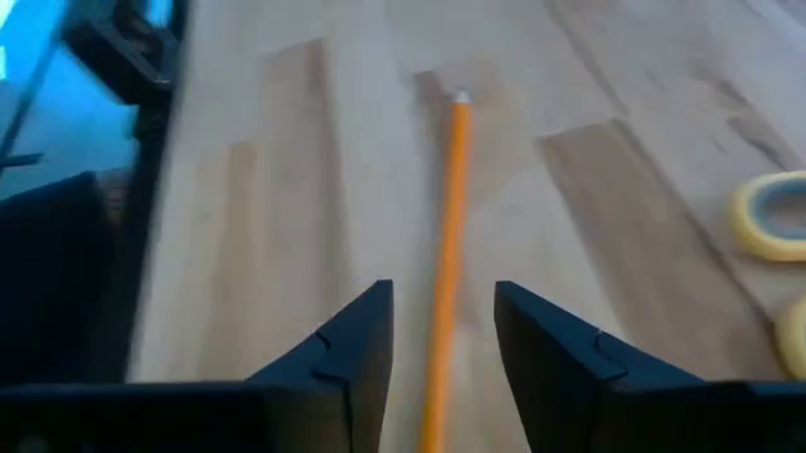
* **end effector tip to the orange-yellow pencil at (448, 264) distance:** 46 mm.
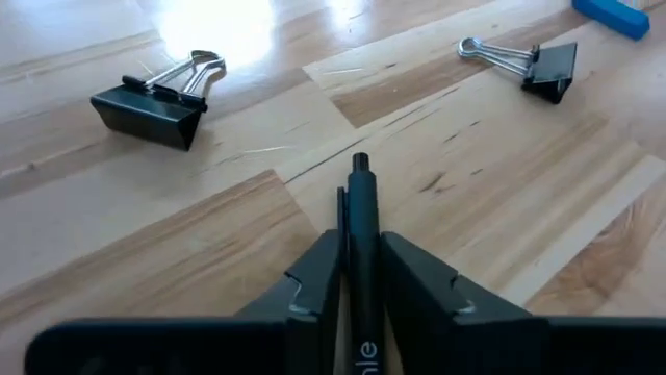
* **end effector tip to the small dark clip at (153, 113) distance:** 88 mm.
